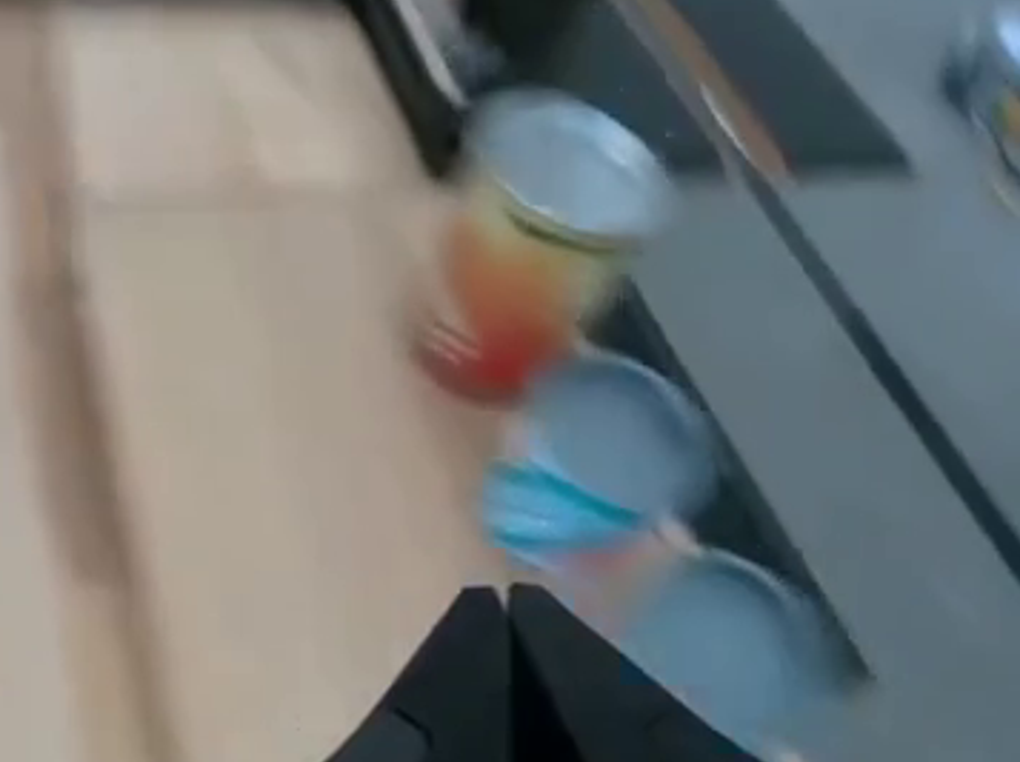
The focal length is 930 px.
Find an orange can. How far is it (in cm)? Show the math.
Pixel: (567, 198)
Endpoints: (509, 397), (585, 107)
Size in pixels = √((585 - 509)² + (397 - 107)²) = 300 px
Actual size ≈ 11.2 cm
Depth = focal length × actual size / size in pixels = 930 × 11.2 / 300 = 34.7 cm
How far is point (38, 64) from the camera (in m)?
0.498
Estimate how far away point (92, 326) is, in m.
0.360
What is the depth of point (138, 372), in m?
0.352
